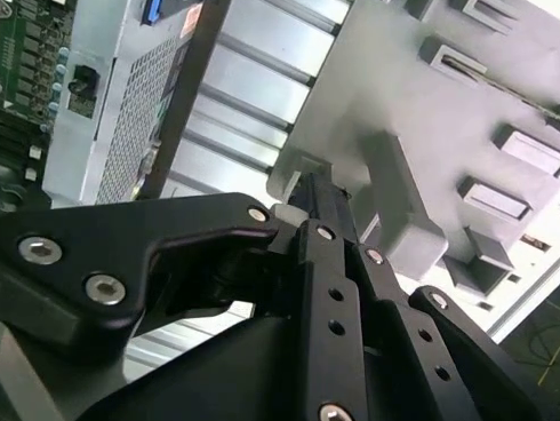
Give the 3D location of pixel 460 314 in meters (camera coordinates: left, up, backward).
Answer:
(-0.048, -0.028, -0.118)

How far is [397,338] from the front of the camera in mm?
93

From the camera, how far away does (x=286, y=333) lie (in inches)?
3.49

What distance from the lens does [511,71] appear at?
31.6 centimetres

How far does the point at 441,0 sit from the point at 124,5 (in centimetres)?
22.2

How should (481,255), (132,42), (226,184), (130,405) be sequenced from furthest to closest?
1. (226,184)
2. (481,255)
3. (132,42)
4. (130,405)

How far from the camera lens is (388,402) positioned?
0.082m

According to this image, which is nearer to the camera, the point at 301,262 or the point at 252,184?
the point at 301,262

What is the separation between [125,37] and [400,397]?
15.3cm

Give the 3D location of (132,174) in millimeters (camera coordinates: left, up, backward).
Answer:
(97, 23, -298)

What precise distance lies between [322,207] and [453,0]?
0.736ft

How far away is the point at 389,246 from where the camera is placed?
23.3 cm

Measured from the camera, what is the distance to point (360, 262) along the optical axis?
12.3 centimetres

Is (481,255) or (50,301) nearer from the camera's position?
(50,301)

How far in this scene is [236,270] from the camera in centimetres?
11.1

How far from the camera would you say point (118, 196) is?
28.3 cm

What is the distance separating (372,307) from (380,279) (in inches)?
0.44

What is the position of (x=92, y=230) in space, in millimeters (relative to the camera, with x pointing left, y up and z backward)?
(35, -4, -85)

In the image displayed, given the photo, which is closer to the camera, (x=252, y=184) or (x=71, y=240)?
(x=71, y=240)

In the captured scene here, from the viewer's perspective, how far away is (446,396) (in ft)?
0.253

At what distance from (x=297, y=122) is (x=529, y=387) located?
27.4 cm

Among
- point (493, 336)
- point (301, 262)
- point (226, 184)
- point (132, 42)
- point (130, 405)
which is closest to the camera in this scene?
point (130, 405)

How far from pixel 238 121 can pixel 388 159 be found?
11.9 cm
